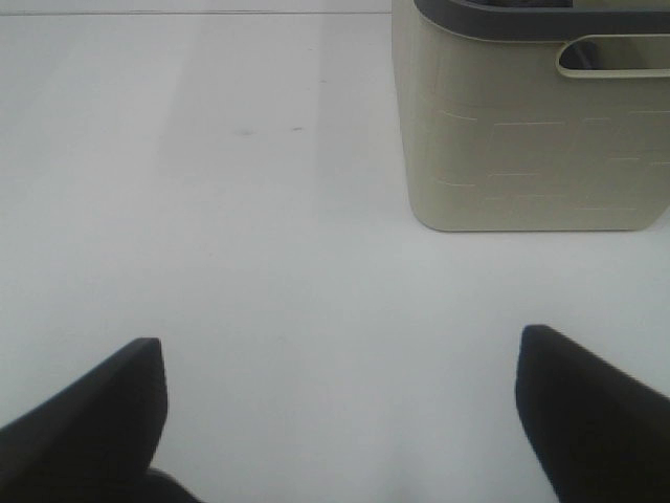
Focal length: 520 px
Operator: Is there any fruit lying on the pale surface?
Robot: No, there isn't.
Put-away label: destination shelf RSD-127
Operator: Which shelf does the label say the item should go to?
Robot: RSD-127
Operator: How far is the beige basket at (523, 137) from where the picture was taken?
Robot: ~35 centimeters.
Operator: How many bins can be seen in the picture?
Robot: There is one bin.
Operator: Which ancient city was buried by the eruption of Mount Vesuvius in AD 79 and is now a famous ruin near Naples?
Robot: The city was Pompeii.
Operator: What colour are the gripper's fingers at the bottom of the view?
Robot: Black
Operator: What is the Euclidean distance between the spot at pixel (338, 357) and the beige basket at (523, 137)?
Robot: ~20 centimeters.
